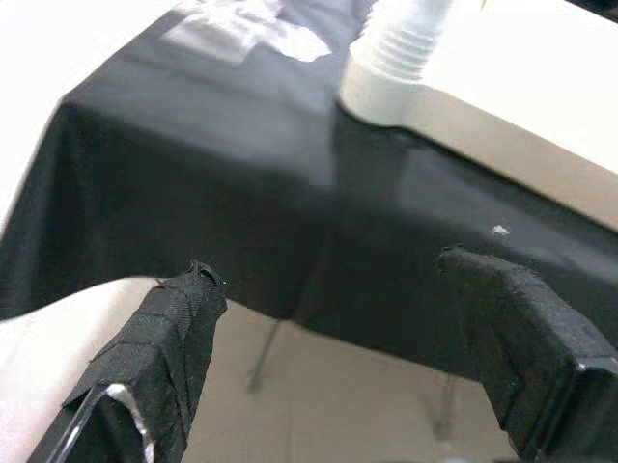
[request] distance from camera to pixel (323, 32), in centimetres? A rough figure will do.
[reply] 32 cm
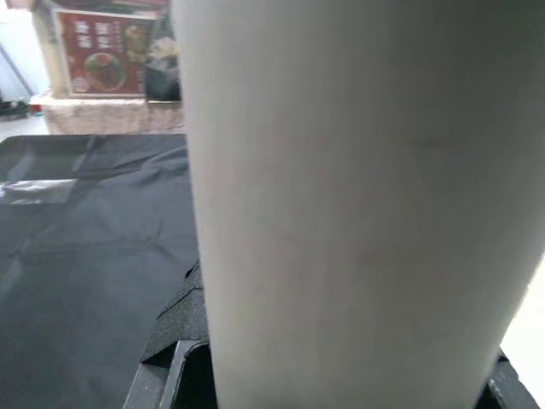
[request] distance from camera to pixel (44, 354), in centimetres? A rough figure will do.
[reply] 24 cm
